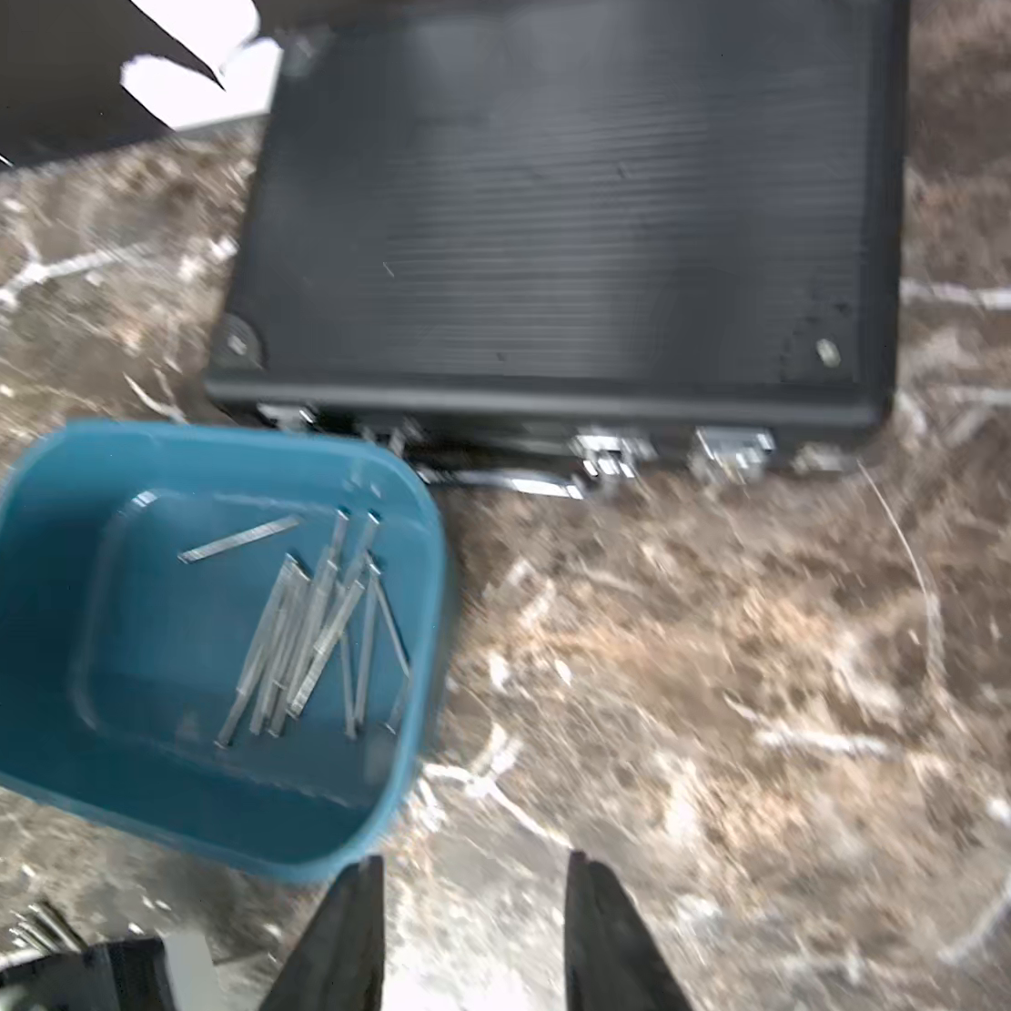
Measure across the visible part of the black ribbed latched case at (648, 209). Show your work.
Actual size ≈ 28.5 cm
Endpoints: (252, 195), (900, 218)
Size in pixels = √((900 − 252)² + (218 − 195)²) = 648 px
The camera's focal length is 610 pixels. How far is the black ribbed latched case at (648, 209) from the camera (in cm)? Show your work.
Depth = focal length × actual size / size in pixels = 610 × 28.5 / 648 = 26.8 cm
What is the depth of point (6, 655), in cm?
31.4
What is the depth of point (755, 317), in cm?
23.0
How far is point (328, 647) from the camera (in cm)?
31.4
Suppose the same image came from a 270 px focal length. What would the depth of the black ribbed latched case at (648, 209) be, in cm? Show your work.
Depth = focal length × actual size / size in pixels = 270 × 28.5 / 648 = 11.9 cm
